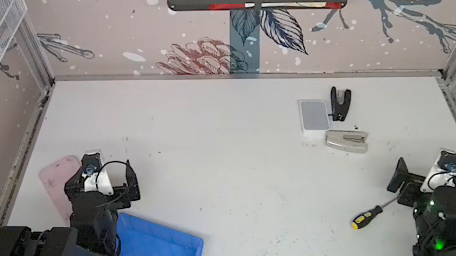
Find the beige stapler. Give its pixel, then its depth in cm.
(352, 141), 106.2 cm
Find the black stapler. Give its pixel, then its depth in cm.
(339, 109), 113.4 cm
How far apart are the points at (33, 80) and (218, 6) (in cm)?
63.5
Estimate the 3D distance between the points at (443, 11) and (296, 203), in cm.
63.9
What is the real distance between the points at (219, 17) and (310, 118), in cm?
36.1
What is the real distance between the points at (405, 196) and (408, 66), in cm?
53.8
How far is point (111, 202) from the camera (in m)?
0.82
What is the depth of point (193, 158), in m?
1.06
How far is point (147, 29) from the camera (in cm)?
115.0
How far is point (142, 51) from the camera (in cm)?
121.2
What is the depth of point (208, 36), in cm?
118.4
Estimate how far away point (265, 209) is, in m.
0.97
